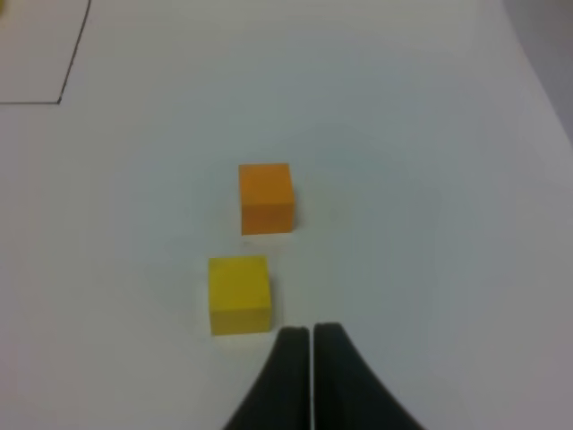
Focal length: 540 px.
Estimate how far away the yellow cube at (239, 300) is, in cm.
37.7
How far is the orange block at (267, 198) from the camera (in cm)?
43.7
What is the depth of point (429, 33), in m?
0.638
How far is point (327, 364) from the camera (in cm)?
9.7
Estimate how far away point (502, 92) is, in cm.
58.0
